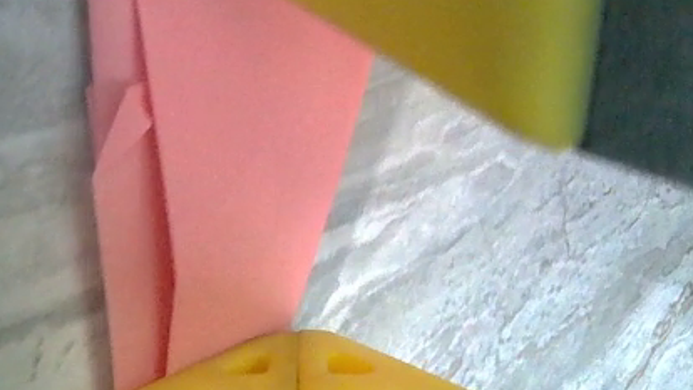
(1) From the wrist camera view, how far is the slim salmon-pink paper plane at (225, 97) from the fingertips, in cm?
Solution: 4.3 cm
